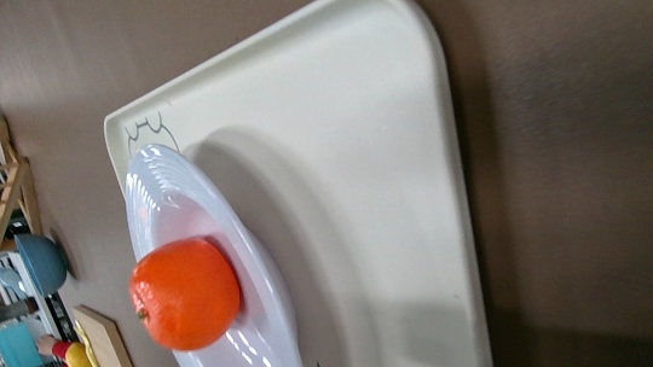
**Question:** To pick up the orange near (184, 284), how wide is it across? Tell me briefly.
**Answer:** About 2.5 inches, judging by the image.

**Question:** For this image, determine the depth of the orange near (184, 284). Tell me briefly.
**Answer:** About 11.4 inches.

